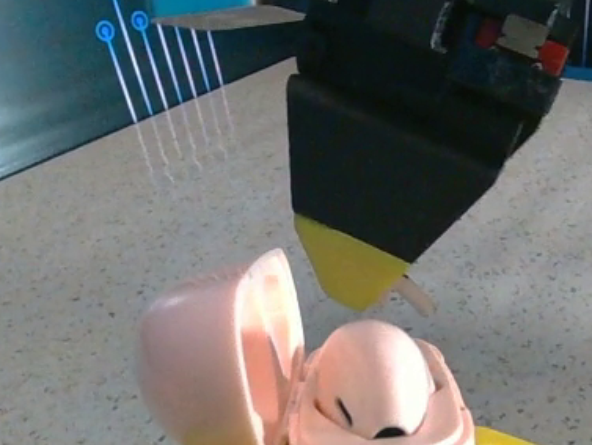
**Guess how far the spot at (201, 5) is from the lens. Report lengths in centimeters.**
18.5 cm.

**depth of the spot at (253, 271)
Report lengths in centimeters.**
7.5 cm.

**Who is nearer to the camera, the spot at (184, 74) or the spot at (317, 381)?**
The spot at (317, 381).

